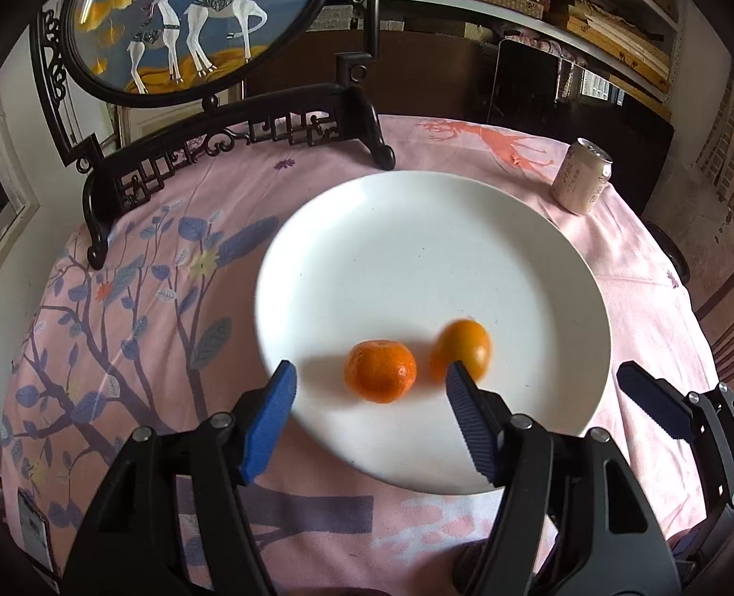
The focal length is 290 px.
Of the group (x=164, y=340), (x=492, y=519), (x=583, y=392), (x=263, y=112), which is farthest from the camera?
(x=263, y=112)

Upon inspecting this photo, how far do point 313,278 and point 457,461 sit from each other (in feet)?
0.50

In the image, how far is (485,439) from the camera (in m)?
0.07

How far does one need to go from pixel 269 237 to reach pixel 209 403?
0.14 metres

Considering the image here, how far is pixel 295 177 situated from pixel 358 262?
15.5cm

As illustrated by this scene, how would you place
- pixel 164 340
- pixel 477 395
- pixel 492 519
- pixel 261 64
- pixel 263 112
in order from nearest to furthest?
pixel 477 395
pixel 492 519
pixel 164 340
pixel 261 64
pixel 263 112

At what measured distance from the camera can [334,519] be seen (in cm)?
12.4

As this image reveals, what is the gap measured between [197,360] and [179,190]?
9.57 inches

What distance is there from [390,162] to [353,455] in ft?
0.98

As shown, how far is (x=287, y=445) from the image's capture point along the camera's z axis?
14.8 cm

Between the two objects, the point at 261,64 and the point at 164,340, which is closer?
the point at 164,340

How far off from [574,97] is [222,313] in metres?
2.77

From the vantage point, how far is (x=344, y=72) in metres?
0.26

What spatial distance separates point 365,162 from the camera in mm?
321

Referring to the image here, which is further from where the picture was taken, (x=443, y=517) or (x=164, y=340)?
(x=164, y=340)

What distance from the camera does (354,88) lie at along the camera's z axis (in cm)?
28.1

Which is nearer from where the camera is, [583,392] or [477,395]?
[477,395]

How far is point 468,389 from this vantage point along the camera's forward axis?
0.309ft

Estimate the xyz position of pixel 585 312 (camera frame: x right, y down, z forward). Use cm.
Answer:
(17.2, 1.3, 17.9)

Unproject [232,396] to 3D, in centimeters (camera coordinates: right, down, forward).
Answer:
(-8.5, 6.3, 16.1)

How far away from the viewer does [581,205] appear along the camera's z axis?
27.6 centimetres

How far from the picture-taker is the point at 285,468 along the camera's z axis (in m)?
0.14

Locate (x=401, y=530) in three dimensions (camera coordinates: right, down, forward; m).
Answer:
(0.019, 0.130, 0.121)
